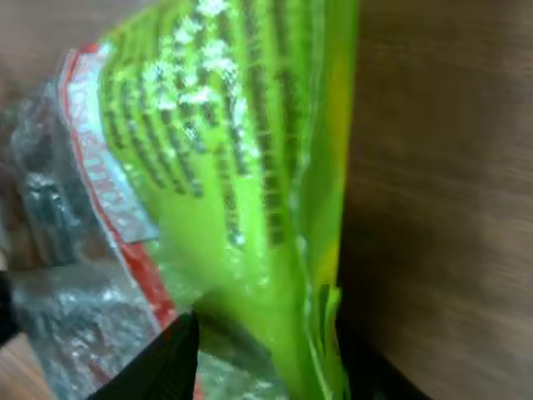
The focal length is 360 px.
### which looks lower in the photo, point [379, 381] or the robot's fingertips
point [379, 381]

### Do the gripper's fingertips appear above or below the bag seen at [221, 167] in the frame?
below

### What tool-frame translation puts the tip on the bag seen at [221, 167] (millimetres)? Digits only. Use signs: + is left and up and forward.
(7, 49, -8)

